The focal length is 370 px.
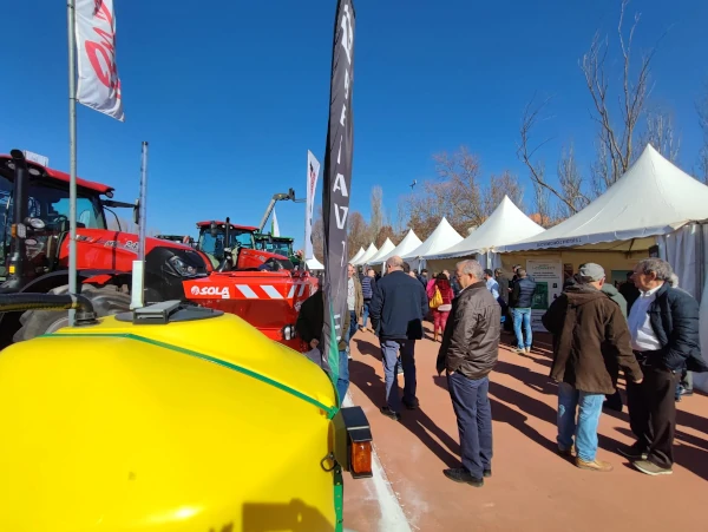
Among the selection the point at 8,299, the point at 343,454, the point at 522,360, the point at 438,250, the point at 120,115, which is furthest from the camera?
the point at 438,250

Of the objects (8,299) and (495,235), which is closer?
(8,299)

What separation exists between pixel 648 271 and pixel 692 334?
636 mm

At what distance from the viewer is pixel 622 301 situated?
5.28m

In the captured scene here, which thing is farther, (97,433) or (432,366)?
(432,366)

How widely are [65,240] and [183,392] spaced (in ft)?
17.8

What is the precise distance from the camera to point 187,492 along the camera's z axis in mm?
889

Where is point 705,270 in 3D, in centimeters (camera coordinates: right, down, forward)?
(522, 7, 554)

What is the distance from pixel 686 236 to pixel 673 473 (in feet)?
13.4

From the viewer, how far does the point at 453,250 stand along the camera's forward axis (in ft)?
40.7

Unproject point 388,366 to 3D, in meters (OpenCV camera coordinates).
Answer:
(0.43, 1.23, 4.55)

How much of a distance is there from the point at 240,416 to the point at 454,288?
11.5m

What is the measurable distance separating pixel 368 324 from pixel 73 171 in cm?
965

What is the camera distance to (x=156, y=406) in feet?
3.51

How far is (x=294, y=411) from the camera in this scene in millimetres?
1257

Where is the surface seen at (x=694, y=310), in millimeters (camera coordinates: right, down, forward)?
(2904, 382, 3174)

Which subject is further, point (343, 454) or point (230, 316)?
point (230, 316)

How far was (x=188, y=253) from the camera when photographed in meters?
6.34

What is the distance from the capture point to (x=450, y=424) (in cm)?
424

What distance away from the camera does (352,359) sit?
7266mm

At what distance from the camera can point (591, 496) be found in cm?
291

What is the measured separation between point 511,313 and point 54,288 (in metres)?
8.17

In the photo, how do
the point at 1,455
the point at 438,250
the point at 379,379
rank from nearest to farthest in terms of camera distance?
the point at 1,455, the point at 379,379, the point at 438,250
